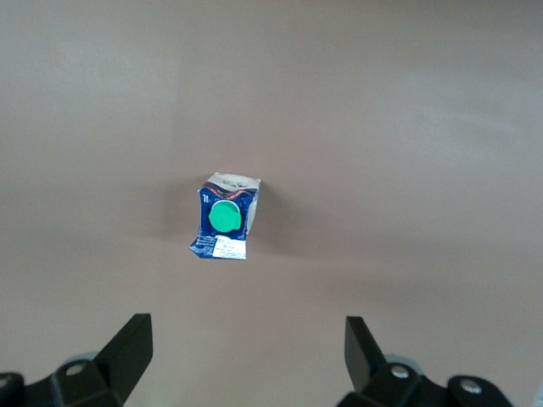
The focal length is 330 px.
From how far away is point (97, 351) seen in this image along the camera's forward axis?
59.1 centimetres

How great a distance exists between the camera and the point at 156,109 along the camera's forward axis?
514 millimetres

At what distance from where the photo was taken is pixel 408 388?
0.319ft

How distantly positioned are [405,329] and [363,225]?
0.714 feet

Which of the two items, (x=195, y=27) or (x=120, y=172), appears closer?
(x=195, y=27)

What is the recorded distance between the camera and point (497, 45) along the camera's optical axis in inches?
20.07

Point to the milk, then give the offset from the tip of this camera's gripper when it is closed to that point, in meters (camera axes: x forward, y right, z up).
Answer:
[226,219], offset (0.185, -0.040, 0.045)

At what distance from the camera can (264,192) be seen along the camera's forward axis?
544mm

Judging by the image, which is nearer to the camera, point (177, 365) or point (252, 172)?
point (252, 172)

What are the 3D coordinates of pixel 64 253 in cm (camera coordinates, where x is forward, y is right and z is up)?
(55.4, -35.7, -8.2)

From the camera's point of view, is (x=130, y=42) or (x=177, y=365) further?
(x=177, y=365)

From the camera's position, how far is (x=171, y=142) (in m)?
0.52

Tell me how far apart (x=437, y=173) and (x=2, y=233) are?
0.73 meters

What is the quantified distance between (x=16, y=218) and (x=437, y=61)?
729mm

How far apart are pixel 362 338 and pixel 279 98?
448mm

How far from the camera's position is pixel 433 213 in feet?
1.84

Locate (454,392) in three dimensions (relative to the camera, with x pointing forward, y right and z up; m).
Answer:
(0.095, 0.053, -0.055)

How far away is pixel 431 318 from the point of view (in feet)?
1.96
